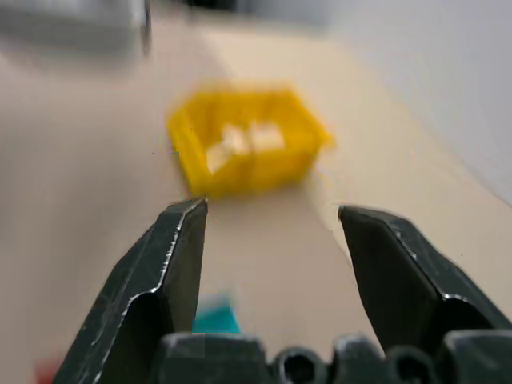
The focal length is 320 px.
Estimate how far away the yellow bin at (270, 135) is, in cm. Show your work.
True span: about 18.0 cm
Endpoints: (172, 148), (324, 128)
Span in the image = sqrt((324 - 172)^2 + (148 - 128)^2) = 153 px
Distance = focal length * true span / span in the image = 320 * 18.0 / 153 = 37.6 cm
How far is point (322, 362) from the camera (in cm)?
6.0
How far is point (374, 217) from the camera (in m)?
0.078
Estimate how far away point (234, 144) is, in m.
0.378
